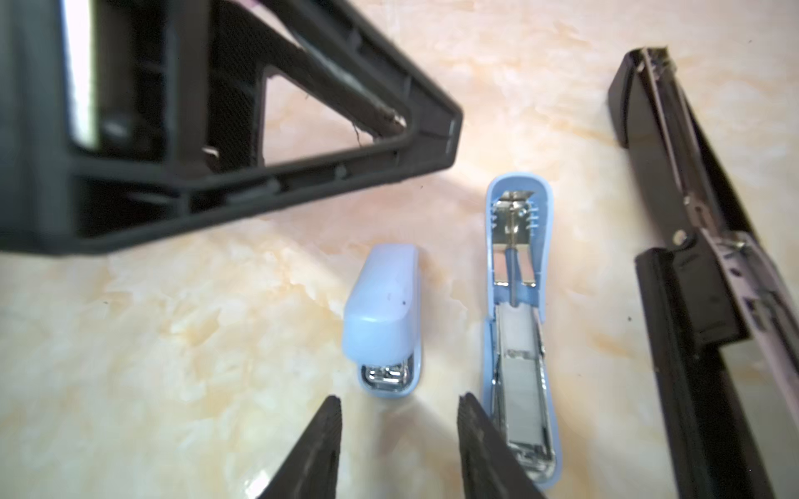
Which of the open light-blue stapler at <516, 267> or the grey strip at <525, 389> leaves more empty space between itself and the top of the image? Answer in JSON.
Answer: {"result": "the grey strip"}
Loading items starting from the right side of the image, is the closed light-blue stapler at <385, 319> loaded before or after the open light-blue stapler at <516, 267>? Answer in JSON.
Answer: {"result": "after"}
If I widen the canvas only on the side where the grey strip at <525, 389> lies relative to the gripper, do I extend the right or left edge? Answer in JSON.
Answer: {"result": "right"}
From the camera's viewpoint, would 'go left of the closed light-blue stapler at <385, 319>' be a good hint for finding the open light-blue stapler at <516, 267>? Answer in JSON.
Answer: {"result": "no"}
